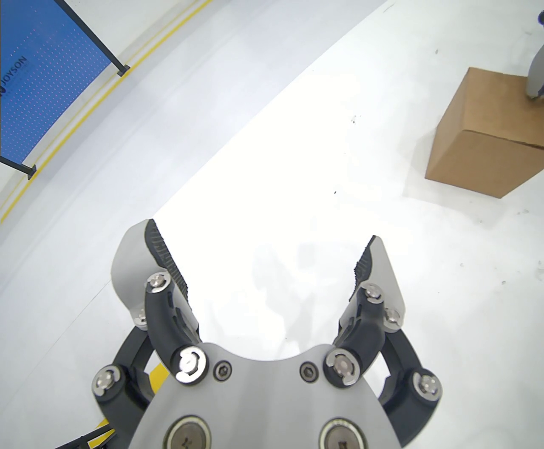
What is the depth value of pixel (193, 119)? Approximately 143.4 centimetres.
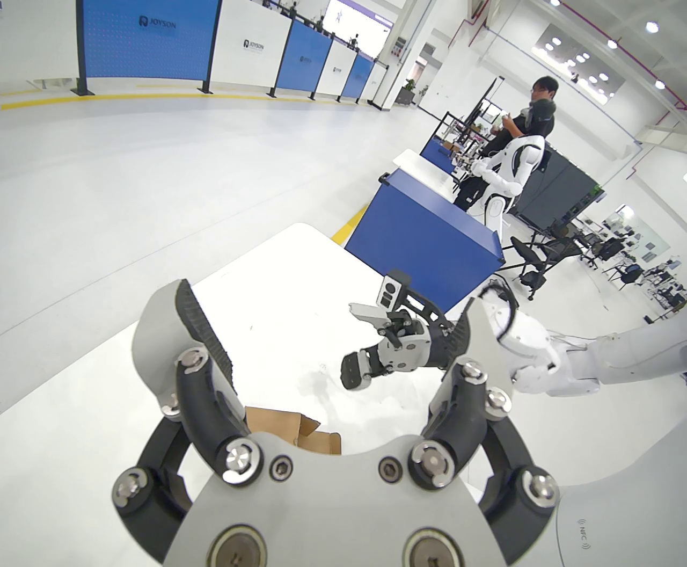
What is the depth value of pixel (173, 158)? Approximately 192.2 centimetres.
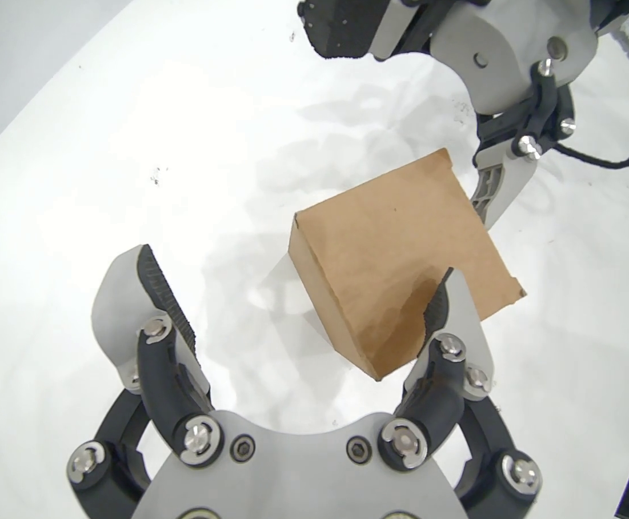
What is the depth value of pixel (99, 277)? Approximately 18.2 centimetres.
